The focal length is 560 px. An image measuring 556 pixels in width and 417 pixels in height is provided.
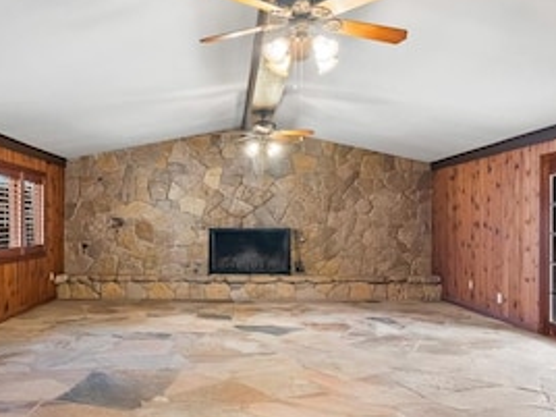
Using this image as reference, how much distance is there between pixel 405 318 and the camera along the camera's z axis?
6.99 meters

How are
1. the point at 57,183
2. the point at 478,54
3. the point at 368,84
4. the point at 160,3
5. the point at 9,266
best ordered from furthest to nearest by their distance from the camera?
the point at 57,183
the point at 9,266
the point at 368,84
the point at 478,54
the point at 160,3

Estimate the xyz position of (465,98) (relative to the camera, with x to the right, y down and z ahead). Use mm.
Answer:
(1782, -1041, 5453)

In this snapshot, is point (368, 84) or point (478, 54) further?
point (368, 84)

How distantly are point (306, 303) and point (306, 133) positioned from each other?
2826 mm

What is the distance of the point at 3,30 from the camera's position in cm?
355

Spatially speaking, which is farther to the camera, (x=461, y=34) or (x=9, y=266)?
(x=9, y=266)

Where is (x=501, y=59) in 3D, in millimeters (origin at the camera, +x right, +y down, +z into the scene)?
(1673, -1119, 4328)

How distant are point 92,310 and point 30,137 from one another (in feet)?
7.84

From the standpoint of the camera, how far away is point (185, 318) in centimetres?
679

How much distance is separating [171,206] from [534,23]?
243 inches

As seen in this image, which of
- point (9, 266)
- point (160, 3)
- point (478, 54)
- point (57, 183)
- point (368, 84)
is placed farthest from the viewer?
point (57, 183)

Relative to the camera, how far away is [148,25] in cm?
394

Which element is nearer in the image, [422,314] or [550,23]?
[550,23]

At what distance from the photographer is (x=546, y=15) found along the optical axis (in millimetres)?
3486

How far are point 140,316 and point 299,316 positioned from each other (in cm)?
202

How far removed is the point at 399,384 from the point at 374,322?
257cm

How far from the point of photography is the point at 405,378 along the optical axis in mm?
4260

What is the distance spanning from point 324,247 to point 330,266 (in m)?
0.31

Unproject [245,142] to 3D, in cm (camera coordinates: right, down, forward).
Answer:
(-51, -98, 841)

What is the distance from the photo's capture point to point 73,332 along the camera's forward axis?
5.77 meters

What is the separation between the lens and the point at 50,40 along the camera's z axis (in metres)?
3.88

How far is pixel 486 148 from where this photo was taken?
7.42m
